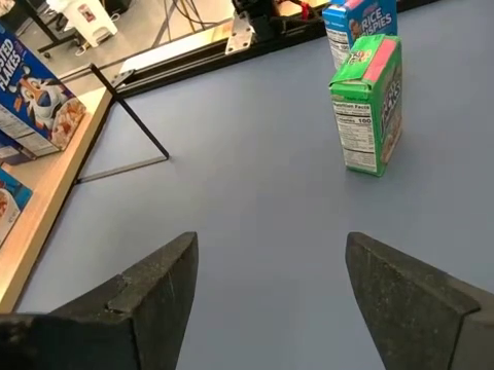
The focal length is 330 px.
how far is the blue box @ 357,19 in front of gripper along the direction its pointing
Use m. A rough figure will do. That'd be 0.31 metres.
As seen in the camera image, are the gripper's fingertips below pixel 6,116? Yes.
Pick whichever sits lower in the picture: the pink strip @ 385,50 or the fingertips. In the picture, the fingertips appear lower than the pink strip @ 385,50.
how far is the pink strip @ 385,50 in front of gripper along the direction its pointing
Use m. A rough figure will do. That'd be 0.22 metres.
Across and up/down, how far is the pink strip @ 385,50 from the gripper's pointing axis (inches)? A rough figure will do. To center the pink strip @ 385,50 on the tool axis, the gripper moves 4 inches to the right and 3 inches up.
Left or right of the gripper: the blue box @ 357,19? Going by the photo, right.
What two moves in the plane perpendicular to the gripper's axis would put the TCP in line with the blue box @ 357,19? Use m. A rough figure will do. Aligning the claw with the blue box @ 357,19 in the tool frame takes 0.12 metres to the right and 0.11 metres up.
